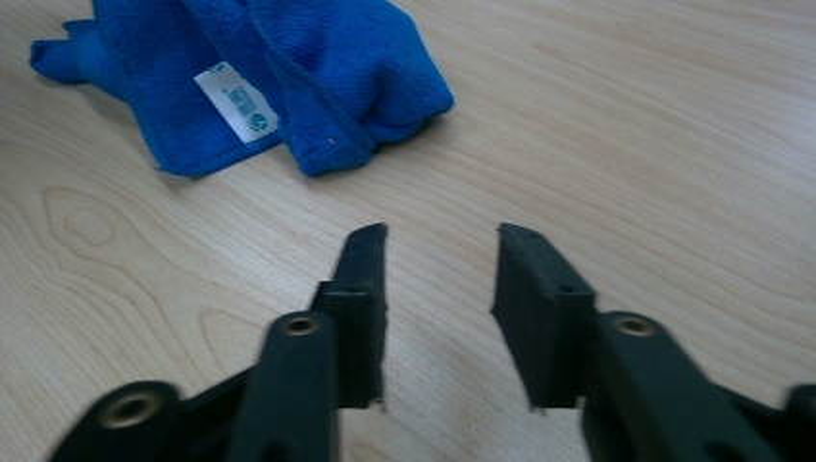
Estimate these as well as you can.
width check, the white tag vs 2 inches: is it wider
Return JSON.
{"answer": false}
Work out how long the white tag is. Give it in inches. Return JSON.
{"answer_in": 1.5}
What depth would a depth sensor at the camera report for the white tag, in inches? Return JSON.
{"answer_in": 7.3}
How distant is the cloth near (330, 54) from the white tag near (239, 101), in inches? Return JSON.
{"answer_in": 1.9}
